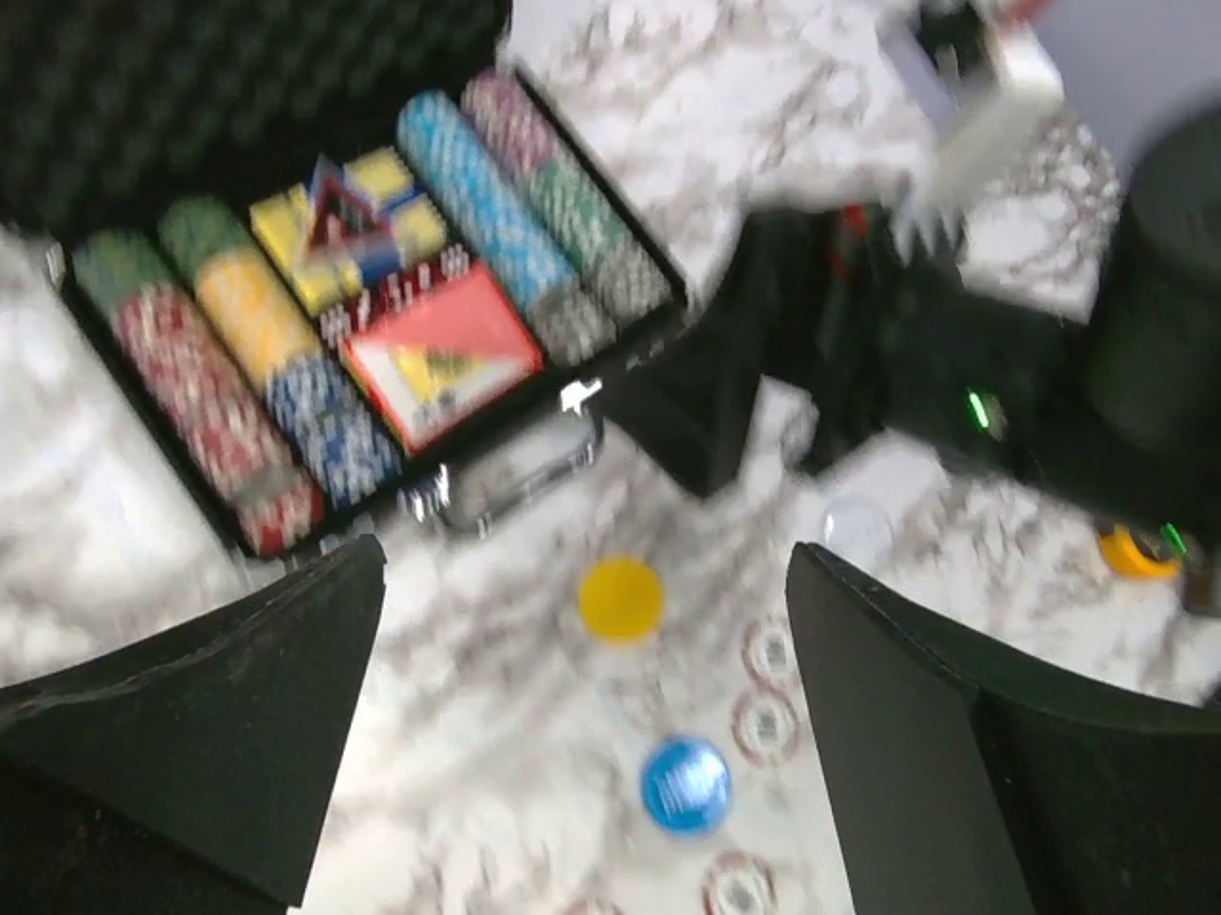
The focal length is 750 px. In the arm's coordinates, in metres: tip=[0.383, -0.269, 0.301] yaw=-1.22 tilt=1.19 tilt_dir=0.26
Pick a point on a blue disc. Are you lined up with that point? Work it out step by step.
Blue disc: at (683, 780)
Spot straight below the gripper: (492, 652)
Gap right in the image ≈ 0.108 m
Gap up in the image ≈ -0.068 m
Image right, in the arm's axes = (cos(yaw), sin(yaw)) = (cos(-1.22), sin(-1.22)) = (0.344, -0.939)
Image up, in the arm's axes = (-sin(yaw), cos(yaw)) = (0.939, 0.344)
Move = gap right × image right + gap up × image up = 0.108 × (0.344, -0.939) + (-0.068) × (0.939, 0.344) = (-0.027, -0.125) m
New position = tip + move = (0.383, -0.269) + (-0.027, -0.125) = (0.356, -0.394) m
Distance to move = √((-0.027)² + (-0.125)²) = 0.128 m
Lined up (within 0.02 m)? 0.128 ≥ 0.02, so no
